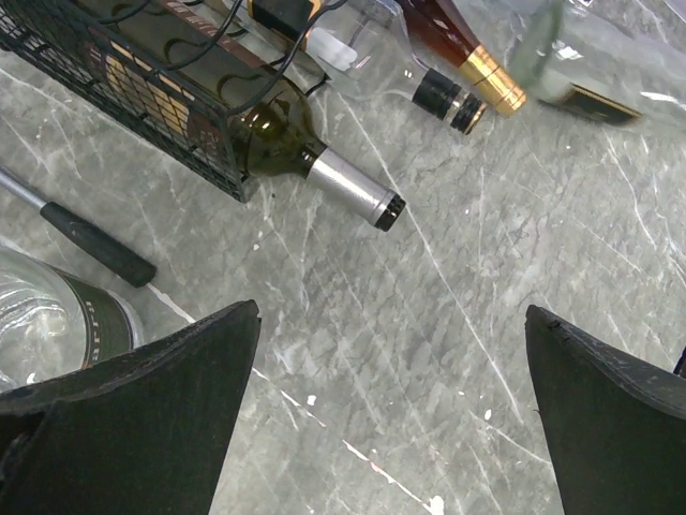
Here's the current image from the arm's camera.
Input: The hammer located at column 105, row 249, left or right of the fingertips, and how much, in centimetres?
Output: 20.2 centimeters to the left
Input: 20 centimeters forward along the gripper axis — would that still leave it short of the hammer located at column 105, row 249? Reply YES or NO.
Output: NO
Input: How far left or right of the fingertips is the slender amber wine bottle located at column 437, row 26, in centimetres?
Output: 2.7 centimeters to the right
